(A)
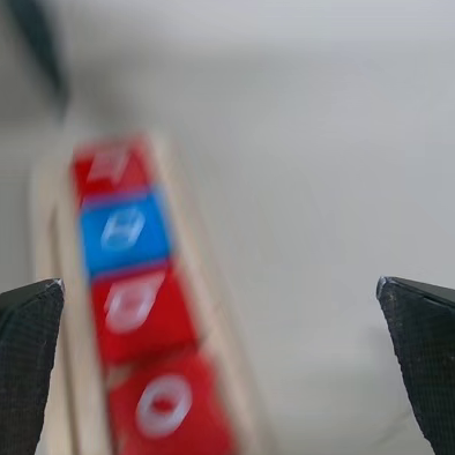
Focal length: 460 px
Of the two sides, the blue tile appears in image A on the left.
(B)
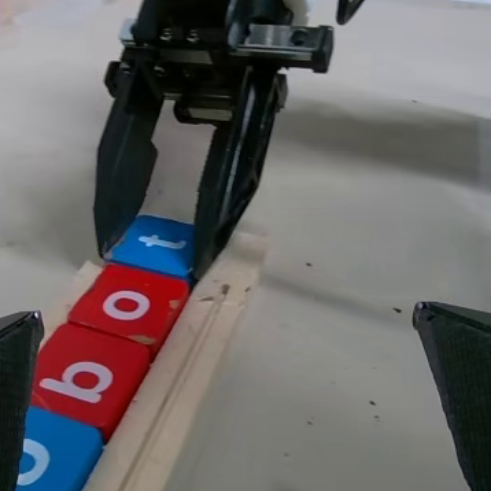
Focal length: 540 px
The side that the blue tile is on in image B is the left.
